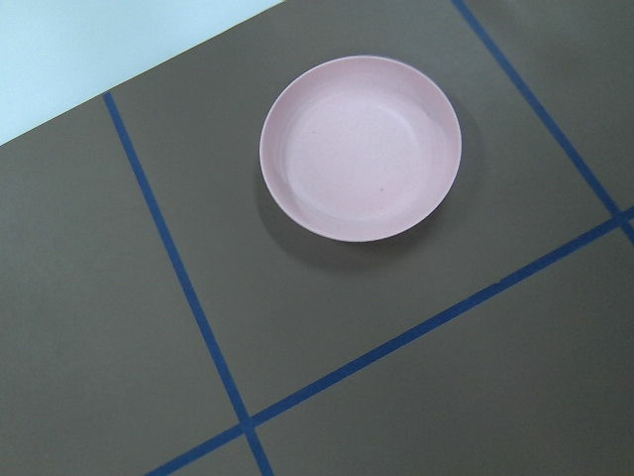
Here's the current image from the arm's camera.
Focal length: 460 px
In camera coordinates, the spot at (597, 333) has a depth of 0.417m.
From the viewpoint of this photo, the spot at (249, 230) is 0.469m away.
The spot at (175, 280) lies at roughly 0.462m from the camera.
The 3D distance between the spot at (218, 163) and the spot at (175, 280) comes to 0.131m.
The spot at (134, 388) lies at roughly 0.438m from the camera.
In this image, the depth of the spot at (218, 163) is roughly 0.491m.
